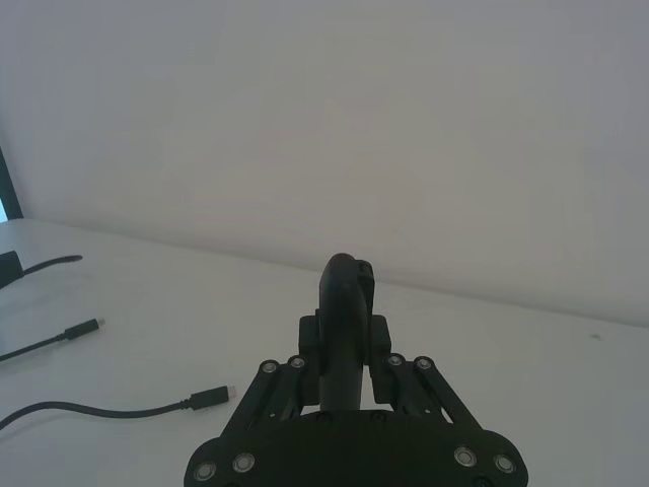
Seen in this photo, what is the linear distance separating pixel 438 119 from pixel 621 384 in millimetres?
278

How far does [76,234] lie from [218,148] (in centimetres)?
27.4

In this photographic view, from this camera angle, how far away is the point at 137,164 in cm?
57.4

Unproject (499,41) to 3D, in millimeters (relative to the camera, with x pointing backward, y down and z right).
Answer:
(-353, -181, 158)

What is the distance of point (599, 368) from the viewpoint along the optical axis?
0.327 m

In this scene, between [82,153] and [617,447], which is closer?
[617,447]

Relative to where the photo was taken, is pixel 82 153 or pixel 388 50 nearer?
pixel 388 50

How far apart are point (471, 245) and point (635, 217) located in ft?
0.485

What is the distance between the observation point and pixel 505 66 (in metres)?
0.359

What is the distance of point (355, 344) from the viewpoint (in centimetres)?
15.4

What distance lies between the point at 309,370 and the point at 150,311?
0.953ft

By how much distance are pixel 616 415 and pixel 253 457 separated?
0.312 m

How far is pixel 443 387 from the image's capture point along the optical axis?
0.136 m

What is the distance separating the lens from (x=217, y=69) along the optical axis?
1.526 ft

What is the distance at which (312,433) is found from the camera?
0.106m

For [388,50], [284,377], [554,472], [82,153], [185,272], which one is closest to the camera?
[284,377]

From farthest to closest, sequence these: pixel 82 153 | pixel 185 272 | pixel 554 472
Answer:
1. pixel 82 153
2. pixel 185 272
3. pixel 554 472

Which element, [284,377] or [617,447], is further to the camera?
[617,447]

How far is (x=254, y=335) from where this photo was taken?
355 mm

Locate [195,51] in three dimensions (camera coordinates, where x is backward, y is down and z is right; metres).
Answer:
(-0.467, -0.227, -0.149)

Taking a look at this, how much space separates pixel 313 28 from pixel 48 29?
39.6 cm

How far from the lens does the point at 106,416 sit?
295 mm

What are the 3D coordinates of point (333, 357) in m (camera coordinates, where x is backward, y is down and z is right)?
(-0.155, 0.044, 0.004)
